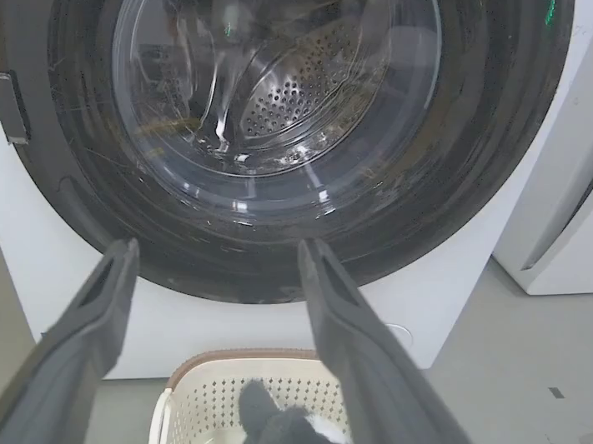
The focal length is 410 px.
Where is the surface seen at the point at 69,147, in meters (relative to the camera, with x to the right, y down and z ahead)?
(-0.211, -0.071, 0.350)

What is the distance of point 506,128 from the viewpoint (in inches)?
16.08

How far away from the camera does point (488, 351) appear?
0.793 m

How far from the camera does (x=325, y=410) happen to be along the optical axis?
1.901 feet

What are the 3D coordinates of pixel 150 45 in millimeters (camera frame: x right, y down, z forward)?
(-138, -168, 367)

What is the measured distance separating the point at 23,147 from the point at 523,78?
44.8 cm

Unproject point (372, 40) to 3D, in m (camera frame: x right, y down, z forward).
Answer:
(0.073, -0.181, 0.422)

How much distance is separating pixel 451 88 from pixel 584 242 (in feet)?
1.957

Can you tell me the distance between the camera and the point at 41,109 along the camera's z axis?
324 mm

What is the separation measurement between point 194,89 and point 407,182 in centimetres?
24.3

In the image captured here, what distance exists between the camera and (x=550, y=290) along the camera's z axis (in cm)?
91.6

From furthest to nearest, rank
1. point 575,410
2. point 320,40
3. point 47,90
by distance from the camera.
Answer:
point 575,410, point 320,40, point 47,90

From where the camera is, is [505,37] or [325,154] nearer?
[505,37]

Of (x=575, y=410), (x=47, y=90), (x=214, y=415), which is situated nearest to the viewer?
(x=47, y=90)

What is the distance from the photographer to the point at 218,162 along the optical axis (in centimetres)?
46.2

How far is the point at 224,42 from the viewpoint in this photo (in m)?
0.398

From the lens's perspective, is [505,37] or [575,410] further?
[575,410]

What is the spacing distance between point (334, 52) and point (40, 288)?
1.450 ft

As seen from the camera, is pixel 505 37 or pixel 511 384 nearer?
pixel 505 37

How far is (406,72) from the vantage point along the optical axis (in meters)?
0.433

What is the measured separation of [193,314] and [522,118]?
42.4 centimetres

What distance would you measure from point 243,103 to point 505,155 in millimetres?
265

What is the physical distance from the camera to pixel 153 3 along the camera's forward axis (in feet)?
1.135
